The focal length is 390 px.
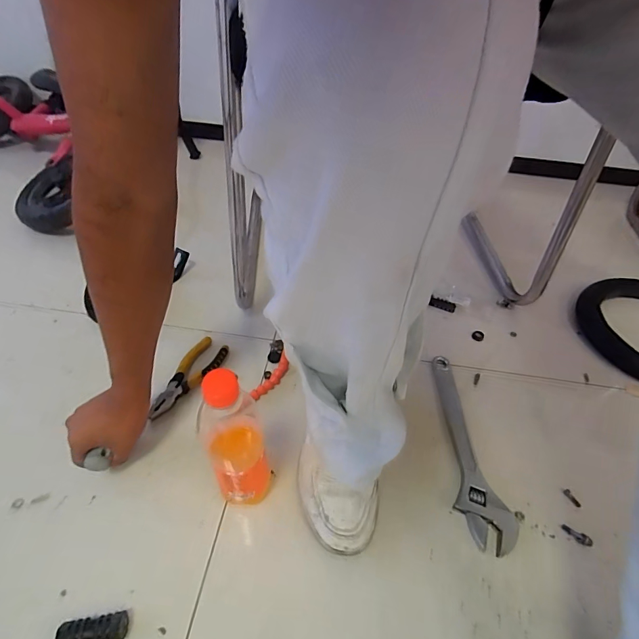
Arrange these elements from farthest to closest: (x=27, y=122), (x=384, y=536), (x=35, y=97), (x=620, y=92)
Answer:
(x=35, y=97), (x=27, y=122), (x=384, y=536), (x=620, y=92)

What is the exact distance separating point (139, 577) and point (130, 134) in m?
0.46

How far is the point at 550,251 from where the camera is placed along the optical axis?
0.64 metres

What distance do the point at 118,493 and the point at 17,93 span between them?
1.26 meters

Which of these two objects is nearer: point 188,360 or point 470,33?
point 470,33

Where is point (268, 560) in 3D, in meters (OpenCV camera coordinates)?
(-0.060, 0.283, 0.455)

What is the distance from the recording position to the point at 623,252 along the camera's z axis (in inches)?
39.90

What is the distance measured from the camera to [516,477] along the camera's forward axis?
1.737ft

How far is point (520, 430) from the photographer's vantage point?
0.58 m

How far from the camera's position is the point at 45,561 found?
0.44m

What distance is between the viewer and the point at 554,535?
1.578 feet

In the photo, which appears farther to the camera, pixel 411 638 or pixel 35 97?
pixel 35 97

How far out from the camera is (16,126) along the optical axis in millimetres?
1041

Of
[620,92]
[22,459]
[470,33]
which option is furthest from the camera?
[22,459]

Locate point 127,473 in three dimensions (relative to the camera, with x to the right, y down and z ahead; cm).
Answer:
(-25.3, 20.3, 50.9)

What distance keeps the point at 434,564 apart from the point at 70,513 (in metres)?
0.44

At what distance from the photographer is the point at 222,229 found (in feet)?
2.77

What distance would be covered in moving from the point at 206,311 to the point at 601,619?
76.9 centimetres

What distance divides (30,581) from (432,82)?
592 mm

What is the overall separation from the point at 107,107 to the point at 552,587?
0.62m

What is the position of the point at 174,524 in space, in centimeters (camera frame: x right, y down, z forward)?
(-17.6, 24.9, 46.9)

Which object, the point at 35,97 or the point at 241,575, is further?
the point at 35,97

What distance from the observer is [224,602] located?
1.395 ft
